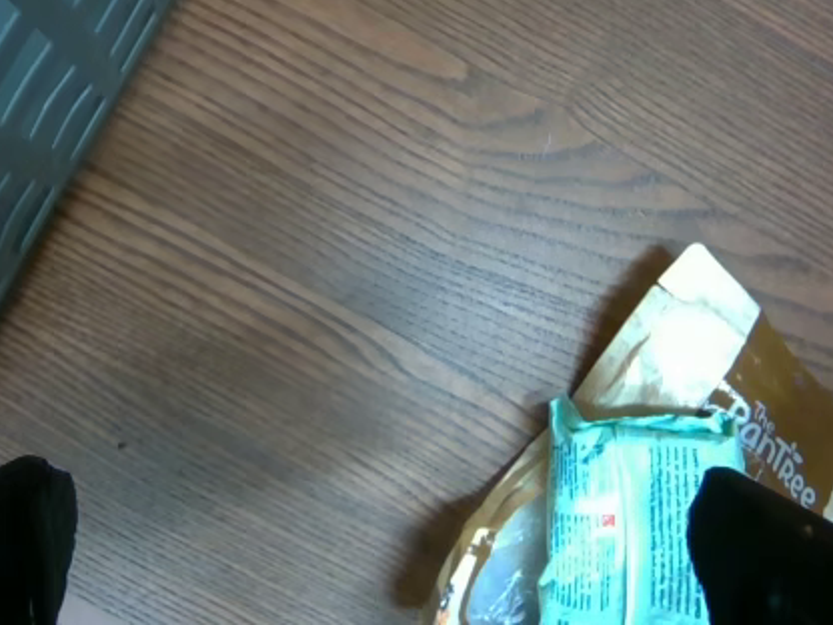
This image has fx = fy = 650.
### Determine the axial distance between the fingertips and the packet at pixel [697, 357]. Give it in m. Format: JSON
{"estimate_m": 0.152}

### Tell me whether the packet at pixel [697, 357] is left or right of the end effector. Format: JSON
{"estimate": "right"}

